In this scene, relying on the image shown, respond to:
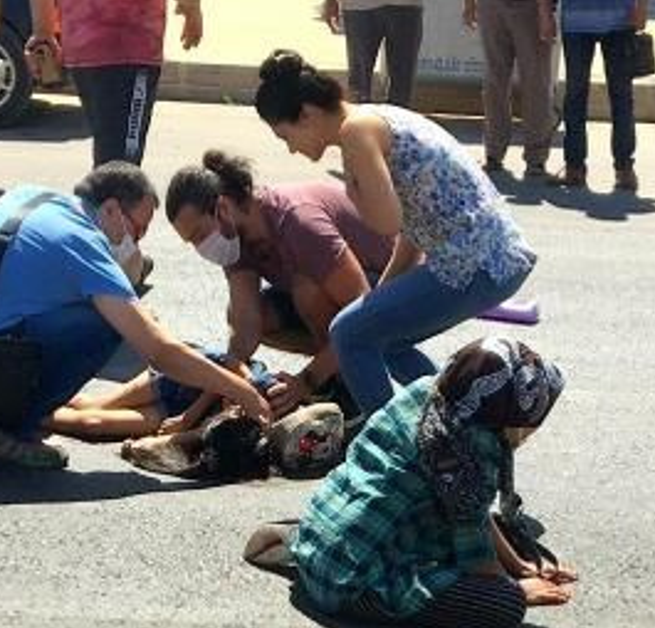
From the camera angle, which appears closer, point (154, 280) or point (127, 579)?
point (127, 579)

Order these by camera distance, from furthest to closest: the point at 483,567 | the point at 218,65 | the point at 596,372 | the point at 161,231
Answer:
the point at 218,65
the point at 161,231
the point at 596,372
the point at 483,567

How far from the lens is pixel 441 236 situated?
4989mm

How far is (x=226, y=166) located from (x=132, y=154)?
1.42m

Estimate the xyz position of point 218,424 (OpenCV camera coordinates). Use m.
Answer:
(-0.34, 0.34, 5.16)

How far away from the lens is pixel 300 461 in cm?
520

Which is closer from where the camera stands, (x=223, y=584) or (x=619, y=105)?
(x=223, y=584)

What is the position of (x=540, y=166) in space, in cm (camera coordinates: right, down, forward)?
(122, -85, 953)

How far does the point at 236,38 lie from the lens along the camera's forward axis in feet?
43.6

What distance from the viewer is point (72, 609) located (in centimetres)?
425

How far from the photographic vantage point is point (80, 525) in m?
4.77

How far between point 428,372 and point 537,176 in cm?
435

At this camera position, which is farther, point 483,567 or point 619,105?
point 619,105

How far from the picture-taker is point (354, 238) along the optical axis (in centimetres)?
570

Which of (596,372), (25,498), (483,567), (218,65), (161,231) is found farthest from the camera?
(218,65)

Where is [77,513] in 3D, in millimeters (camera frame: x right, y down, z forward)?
(-735, 584, 4854)

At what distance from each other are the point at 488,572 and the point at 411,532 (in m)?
0.22

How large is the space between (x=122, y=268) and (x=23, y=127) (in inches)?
205

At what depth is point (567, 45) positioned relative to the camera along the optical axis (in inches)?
357

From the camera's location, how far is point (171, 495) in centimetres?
503

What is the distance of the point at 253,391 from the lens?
506cm

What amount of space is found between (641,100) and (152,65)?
6.22 metres

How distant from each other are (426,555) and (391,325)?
1.01 metres
